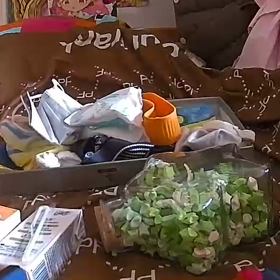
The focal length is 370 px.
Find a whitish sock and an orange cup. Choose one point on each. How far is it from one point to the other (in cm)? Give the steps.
Whitish sock: at (214, 136), depth ≈ 42.7 cm
Orange cup: at (162, 121), depth ≈ 45.6 cm
Offset in the image plane ≈ 6.4 cm
Depth offset = 45.6 − 42.7 = 2.9 cm
Total distance = √(offset in the image plane² + depth offset²) = √(6.4² + 2.9²) = 7.0 cm
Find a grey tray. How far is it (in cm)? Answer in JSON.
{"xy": [60, 178], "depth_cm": 46.2}
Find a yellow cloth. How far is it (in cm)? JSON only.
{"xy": [21, 146], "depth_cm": 49.6}
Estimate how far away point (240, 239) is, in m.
0.338
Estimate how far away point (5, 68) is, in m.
0.807
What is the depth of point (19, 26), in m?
0.916
